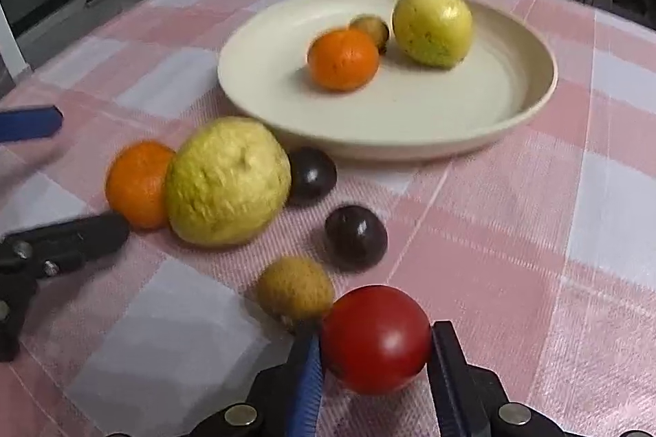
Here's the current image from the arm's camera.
Of the red tomato and the big yellow-green fruit @ (226,181), the camera is closer to the red tomato.
The true width of the red tomato is 3.0 centimetres.
Looking through the camera, the small brown fruit @ (295,285) is about 13.0 centimetres away.
